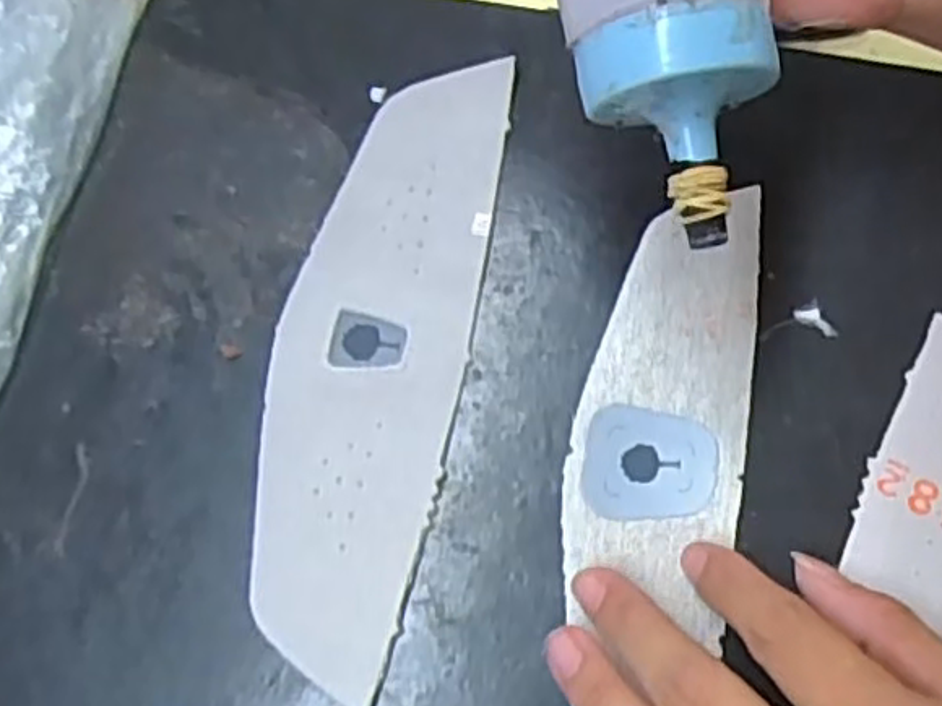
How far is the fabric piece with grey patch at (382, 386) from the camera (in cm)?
31.5
